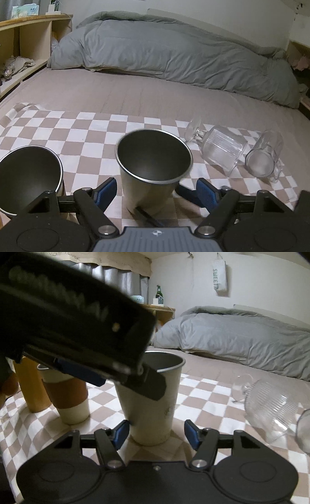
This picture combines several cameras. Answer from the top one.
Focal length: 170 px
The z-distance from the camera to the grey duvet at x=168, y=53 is 893mm.
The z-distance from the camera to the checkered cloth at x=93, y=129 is 345mm.
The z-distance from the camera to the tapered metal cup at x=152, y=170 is 193mm.
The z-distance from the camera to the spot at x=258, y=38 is 1173mm.
